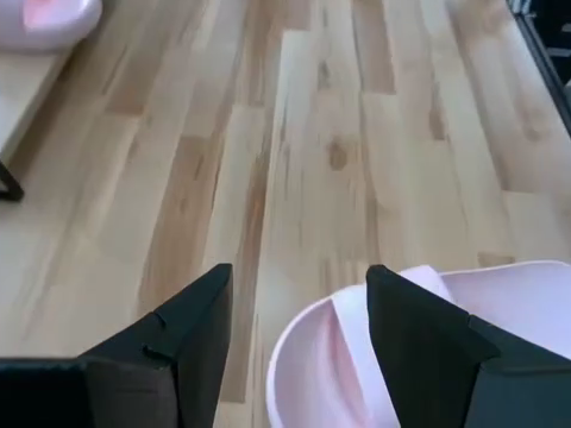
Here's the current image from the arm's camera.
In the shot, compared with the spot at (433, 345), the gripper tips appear higher.
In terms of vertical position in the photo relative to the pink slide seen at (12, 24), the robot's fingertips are further down.
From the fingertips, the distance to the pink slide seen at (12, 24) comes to 37 cm.
